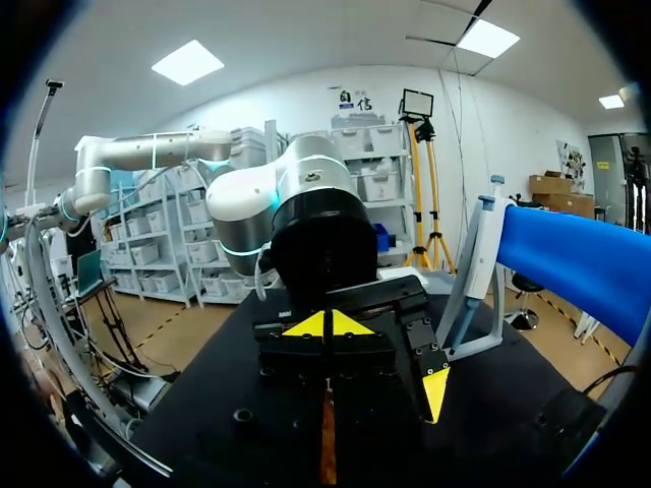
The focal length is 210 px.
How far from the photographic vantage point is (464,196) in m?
2.126

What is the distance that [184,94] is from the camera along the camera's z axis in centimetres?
176.2

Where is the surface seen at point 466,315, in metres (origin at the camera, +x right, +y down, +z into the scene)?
(0.166, 0.095, 0.209)

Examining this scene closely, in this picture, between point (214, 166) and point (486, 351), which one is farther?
point (214, 166)

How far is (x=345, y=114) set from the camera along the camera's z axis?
2.097 metres

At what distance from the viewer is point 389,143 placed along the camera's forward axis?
64.55 inches

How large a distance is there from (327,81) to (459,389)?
8.967ft

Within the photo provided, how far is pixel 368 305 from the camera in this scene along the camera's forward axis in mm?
139

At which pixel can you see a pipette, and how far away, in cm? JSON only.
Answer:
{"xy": [478, 253], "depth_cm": 19.8}

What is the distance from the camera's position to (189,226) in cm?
192.2

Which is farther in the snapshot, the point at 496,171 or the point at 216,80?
the point at 496,171

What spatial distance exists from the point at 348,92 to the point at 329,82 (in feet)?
0.853

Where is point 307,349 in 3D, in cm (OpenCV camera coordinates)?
(-1.0, 5.0, 8.7)

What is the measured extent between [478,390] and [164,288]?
3195 mm

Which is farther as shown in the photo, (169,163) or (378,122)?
(378,122)

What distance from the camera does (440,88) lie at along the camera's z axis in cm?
191.5

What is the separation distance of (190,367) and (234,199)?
36.8 centimetres

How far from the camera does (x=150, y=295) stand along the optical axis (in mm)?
2198
